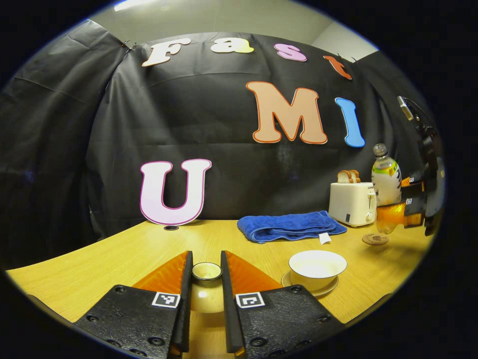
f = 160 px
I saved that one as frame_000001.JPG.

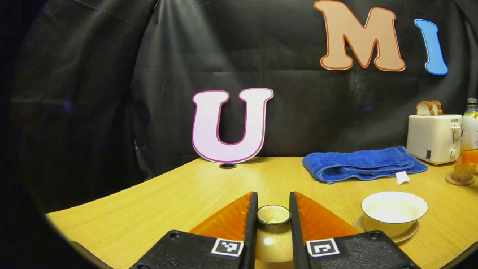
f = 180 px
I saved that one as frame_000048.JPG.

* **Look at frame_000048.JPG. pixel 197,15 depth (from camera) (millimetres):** 614
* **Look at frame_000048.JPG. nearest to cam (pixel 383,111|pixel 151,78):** pixel 383,111
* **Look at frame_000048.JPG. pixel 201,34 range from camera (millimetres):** 628
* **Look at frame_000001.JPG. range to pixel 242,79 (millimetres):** 598
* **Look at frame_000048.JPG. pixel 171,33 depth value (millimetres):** 618
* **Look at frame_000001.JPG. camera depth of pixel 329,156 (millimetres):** 667
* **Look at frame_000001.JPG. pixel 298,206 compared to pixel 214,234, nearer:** pixel 214,234
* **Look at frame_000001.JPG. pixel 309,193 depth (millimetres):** 682
